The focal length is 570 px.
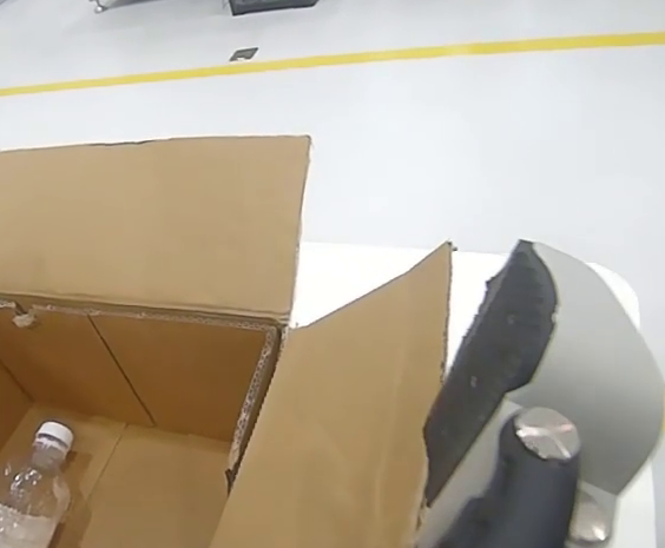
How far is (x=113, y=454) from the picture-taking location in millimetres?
462

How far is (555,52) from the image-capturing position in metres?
2.095

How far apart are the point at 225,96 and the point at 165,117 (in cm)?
26.5

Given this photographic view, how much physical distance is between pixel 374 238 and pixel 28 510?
1217mm

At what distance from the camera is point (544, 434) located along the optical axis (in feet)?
0.276

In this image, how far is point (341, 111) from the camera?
2037 millimetres

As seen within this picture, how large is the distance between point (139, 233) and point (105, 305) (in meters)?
0.056

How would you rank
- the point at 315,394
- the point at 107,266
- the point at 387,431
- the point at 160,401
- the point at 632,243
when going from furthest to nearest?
the point at 632,243, the point at 160,401, the point at 107,266, the point at 315,394, the point at 387,431

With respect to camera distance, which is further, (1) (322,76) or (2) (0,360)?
(1) (322,76)

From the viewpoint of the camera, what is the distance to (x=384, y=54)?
2.301 meters

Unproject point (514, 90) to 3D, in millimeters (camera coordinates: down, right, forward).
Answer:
(-605, 590, 1962)

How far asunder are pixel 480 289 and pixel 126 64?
268.9 centimetres

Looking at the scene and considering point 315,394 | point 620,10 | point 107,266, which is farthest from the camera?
point 620,10

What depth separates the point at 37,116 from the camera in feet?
8.099

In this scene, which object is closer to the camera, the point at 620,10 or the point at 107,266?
the point at 107,266

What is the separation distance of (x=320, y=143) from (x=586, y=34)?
1065mm

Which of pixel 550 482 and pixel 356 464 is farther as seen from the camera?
pixel 356 464

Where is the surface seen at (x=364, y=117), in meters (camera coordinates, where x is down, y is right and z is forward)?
(-0.540, 0.102, 1.990)

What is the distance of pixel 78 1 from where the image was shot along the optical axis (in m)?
3.669

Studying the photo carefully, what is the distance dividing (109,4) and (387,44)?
2.210 m

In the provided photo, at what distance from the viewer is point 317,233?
1.598m

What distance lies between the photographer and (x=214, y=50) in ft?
8.594

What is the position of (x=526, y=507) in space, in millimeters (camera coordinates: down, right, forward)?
(30, 24, 77)
